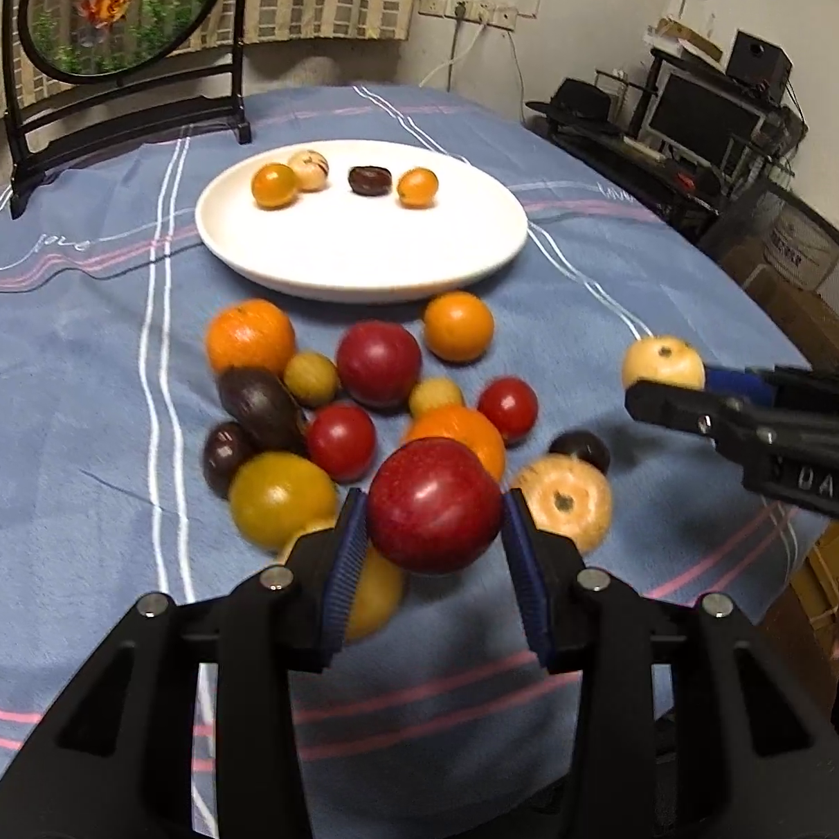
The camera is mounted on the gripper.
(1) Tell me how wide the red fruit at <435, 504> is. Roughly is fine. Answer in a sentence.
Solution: From the image, the width of the red fruit at <435, 504> is estimated at 35 mm.
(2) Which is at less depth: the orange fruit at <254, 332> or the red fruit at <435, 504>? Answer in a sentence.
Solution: Weighing the orange fruit at <254, 332> against the red fruit at <435, 504> for camera distance, the nearer is the red fruit.
